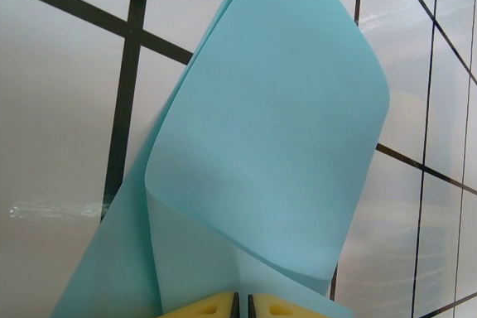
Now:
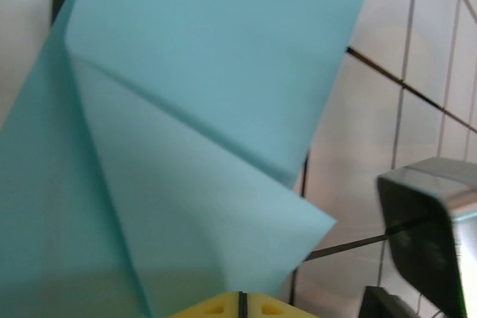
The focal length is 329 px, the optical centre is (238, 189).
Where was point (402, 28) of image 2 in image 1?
[421, 117]
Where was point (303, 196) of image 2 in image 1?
[335, 296]
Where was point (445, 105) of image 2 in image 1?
[462, 180]
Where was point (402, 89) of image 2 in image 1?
[423, 172]
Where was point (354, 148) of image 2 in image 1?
[382, 239]
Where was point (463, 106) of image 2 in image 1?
out of view
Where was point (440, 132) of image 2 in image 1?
[460, 204]
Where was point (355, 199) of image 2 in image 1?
[383, 289]
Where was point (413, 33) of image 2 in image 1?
[431, 119]
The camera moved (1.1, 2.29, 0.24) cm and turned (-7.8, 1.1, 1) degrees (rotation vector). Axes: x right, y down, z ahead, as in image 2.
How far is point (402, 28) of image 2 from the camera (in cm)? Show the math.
Match in image 1: (421, 117)
Lens distortion: small
Corrected for the turn = (421, 117) rotated by (7.8, -1.1, -1) degrees = (418, 66)
Disparity in y = 66 - 28 = 38 px
Pixels from centre = 66 - 189 = -123 px
Depth = (focal length * move down - pixels from centre * move ahead) / disparity = (329 * 2.29 - (-123) * 0.24) / 38 = (753.41 - (-29.52)) / 38 = 782.93 / 38 = 20.6 cm
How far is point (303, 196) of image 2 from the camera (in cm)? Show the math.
Match in image 1: (335, 296)
Lens distortion: small
Corrected for the turn = (335, 296) rotated by (7.8, -1.1, -1) degrees = (326, 246)
Disparity in y = 246 - 196 = 50 px
Pixels from centre = 246 - 189 = 57 px
Depth = (focal length * move down - pixels from centre * move ahead) / disparity = (329 * 2.29 - 57 * 0.24) / 50 = (753.41 - 13.68) / 50 = 739.73 / 50 = 14.8 cm
